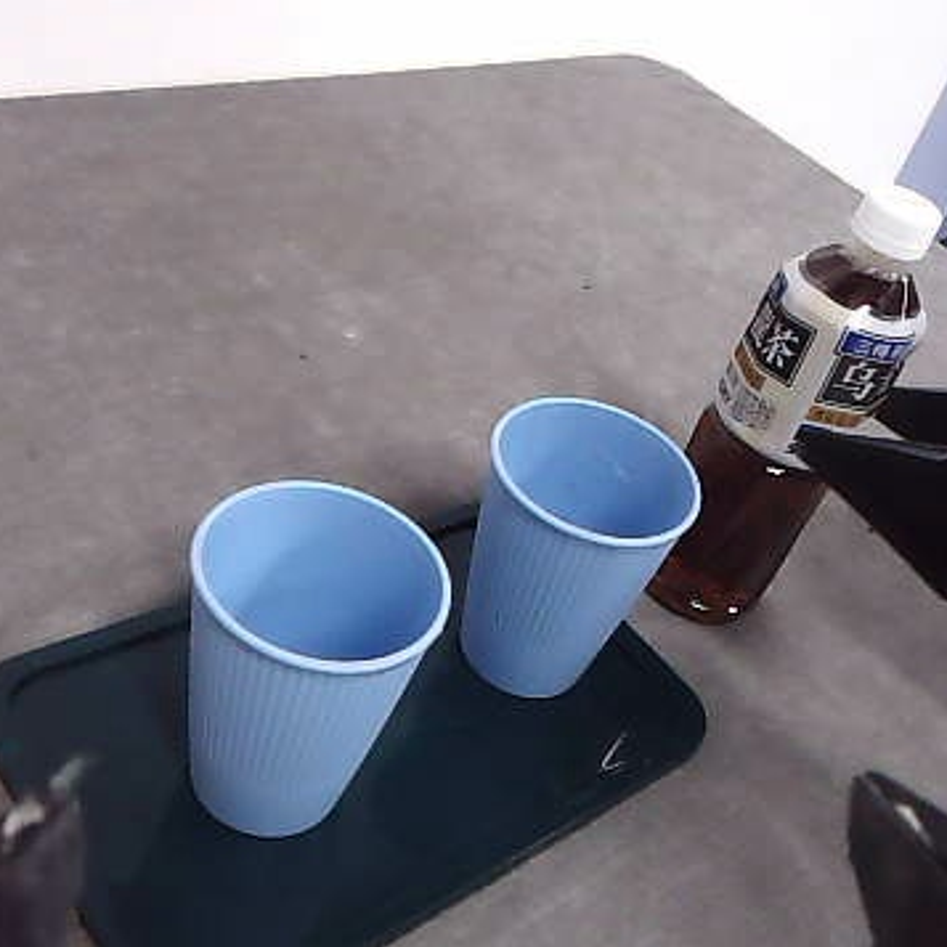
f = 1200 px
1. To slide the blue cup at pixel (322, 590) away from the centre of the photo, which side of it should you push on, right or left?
right
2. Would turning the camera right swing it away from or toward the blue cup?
away from
